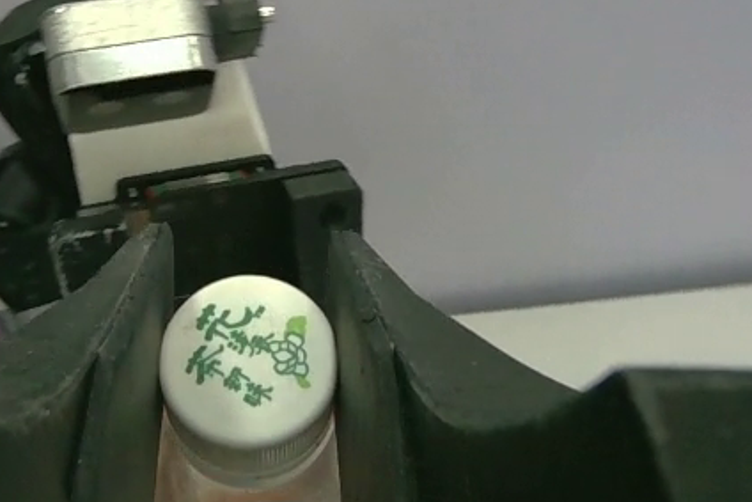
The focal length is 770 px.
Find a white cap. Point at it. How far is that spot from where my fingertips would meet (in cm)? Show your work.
Where the fingertips would meet: pixel (249, 246), depth ≈ 14.9 cm
White cap: pixel (247, 343), depth ≈ 12.3 cm
Forward = object depth - fingertip depth = 12.3 - 14.9 = -2.6 cm
Right of the fingertips ≈ 0.0 cm
Down from the fingertips ≈ 1.2 cm
Distance = √(forward² + right² + down²) = √((-2.6)² + 0.0² + 1.2²) = 2.9 cm
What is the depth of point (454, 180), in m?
0.713
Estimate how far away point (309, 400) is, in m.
0.118
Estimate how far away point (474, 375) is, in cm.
8.0
